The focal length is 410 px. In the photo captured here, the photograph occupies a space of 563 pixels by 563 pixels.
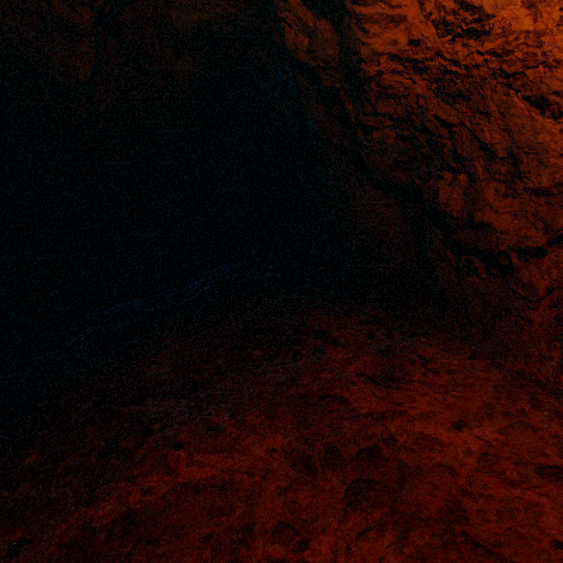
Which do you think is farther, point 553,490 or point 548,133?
point 548,133

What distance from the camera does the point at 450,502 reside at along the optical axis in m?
1.79

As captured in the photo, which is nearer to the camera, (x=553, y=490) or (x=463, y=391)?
(x=553, y=490)

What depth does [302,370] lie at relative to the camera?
2.92 meters

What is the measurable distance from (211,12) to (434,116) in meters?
2.68

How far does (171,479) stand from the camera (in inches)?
82.0

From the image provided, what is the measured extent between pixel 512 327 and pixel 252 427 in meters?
1.83

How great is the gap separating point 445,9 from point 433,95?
67 cm

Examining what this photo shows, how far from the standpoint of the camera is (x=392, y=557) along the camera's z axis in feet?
5.32

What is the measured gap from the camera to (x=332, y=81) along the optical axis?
4.11 m

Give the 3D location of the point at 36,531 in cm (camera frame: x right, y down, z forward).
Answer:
(-106, 107, 194)

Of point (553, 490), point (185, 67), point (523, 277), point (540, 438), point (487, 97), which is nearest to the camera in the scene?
point (553, 490)

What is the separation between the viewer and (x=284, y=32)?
4.14m

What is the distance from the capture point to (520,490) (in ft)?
5.89

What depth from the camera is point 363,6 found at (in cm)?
319

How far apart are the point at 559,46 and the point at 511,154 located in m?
0.76

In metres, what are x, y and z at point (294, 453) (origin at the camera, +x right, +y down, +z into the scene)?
(0.07, 0.87, 2.23)

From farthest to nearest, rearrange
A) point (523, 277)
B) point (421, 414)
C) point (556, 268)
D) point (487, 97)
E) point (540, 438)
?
point (487, 97) > point (523, 277) > point (556, 268) > point (421, 414) > point (540, 438)

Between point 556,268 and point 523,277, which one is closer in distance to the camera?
point 556,268

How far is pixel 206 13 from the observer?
412 centimetres

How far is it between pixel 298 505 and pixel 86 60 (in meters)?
4.20

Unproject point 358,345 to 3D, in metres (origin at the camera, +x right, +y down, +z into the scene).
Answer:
(0.59, 0.47, 3.15)

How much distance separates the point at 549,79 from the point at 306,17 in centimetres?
246
